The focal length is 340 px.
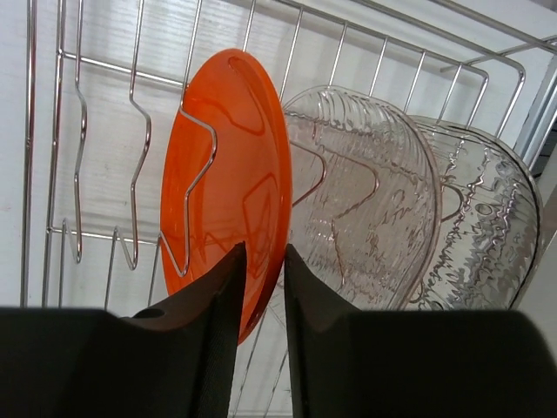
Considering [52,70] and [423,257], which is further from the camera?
[52,70]

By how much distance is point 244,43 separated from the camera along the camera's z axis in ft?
0.734

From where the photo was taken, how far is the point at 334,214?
0.684ft

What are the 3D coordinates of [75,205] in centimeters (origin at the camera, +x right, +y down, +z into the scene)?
(-14.6, -0.6, 24.2)

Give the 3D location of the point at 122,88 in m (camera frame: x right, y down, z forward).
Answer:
(-0.102, -0.082, 0.221)

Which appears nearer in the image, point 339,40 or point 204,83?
point 204,83

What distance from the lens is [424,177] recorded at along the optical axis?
0.472ft

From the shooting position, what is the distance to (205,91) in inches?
7.08

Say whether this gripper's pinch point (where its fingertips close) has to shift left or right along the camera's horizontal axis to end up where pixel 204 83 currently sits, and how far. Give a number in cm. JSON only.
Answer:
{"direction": "left", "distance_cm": 3.4}

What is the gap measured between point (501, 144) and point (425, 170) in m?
0.057

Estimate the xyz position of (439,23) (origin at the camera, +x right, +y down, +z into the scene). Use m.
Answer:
(0.117, -0.138, 0.245)

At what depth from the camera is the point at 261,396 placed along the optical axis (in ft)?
1.141

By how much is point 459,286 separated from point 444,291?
0.041 feet

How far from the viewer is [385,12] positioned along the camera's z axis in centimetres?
22.8

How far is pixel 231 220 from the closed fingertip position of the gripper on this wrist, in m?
0.025

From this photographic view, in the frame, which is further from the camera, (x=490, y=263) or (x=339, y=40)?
(x=339, y=40)

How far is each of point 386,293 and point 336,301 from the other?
0.081 meters

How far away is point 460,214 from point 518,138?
17.2 cm

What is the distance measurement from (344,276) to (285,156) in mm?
107

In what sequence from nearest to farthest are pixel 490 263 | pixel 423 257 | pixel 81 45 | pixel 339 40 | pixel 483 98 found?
pixel 423 257, pixel 490 263, pixel 81 45, pixel 339 40, pixel 483 98

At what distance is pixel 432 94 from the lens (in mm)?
266

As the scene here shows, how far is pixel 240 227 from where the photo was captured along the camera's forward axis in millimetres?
156

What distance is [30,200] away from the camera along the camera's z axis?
23.3 centimetres

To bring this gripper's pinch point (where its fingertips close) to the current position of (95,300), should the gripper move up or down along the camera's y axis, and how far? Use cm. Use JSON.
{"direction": "down", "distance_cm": 5.3}

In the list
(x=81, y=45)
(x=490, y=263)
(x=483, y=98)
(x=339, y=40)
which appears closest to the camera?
(x=490, y=263)

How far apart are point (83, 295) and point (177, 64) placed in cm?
19.1

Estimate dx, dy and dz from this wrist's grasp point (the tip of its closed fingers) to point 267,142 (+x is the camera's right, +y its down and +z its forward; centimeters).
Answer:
(0.2, -4.4, -1.8)
